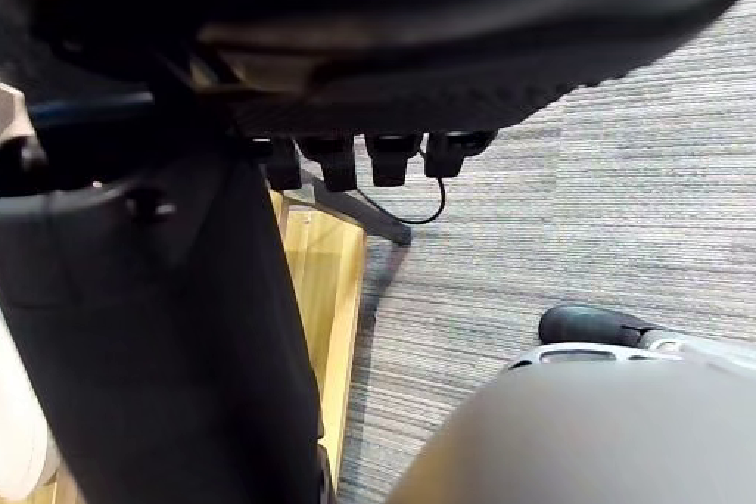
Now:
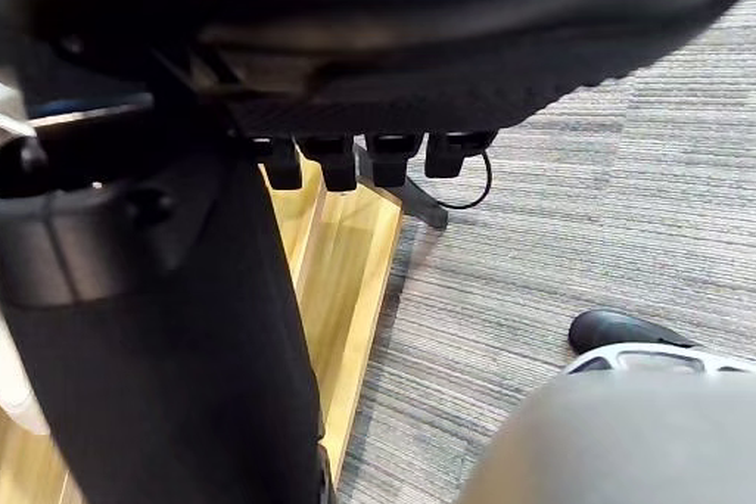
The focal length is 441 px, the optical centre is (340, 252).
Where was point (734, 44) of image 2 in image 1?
hidden
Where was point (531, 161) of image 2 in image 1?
[481, 171]
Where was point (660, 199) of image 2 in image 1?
[605, 194]
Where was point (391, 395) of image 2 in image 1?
[378, 414]
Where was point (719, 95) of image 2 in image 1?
[645, 91]
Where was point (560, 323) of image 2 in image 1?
[529, 322]
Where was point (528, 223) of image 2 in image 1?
[486, 230]
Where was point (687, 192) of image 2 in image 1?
[628, 184]
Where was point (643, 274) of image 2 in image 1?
[599, 266]
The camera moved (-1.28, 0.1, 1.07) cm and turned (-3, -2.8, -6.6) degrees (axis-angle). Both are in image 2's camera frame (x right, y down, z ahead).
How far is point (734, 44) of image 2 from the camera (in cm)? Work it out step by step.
In image 1: hidden, so can't triangulate
Depth by eye ≈ 49.0 cm
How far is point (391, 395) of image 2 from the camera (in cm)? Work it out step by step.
In image 1: (378, 414)
Lens distortion: small
With the camera's turn undone = (378, 414) rotated by (3, 2.8, 6.6) degrees = (382, 393)
Disparity in x = 382 - 391 = -9 px, too small to triangulate
Depth by eye ≈ 64.0 cm
